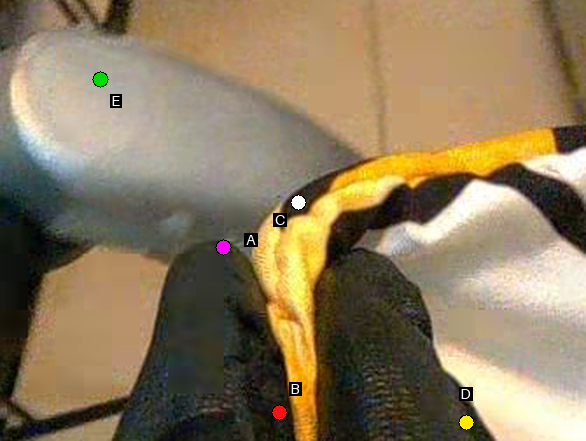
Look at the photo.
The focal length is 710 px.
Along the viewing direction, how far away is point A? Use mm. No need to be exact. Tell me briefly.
Looks like 85 millimeters.
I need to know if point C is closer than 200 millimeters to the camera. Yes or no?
Yes.
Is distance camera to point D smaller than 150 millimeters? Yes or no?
Yes.
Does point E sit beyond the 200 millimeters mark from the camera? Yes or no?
Yes.
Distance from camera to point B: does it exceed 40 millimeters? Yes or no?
Yes.
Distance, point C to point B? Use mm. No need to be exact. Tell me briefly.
That's roughly 33 millimeters.
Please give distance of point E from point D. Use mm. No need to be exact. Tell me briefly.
I'd say 229 millimeters.
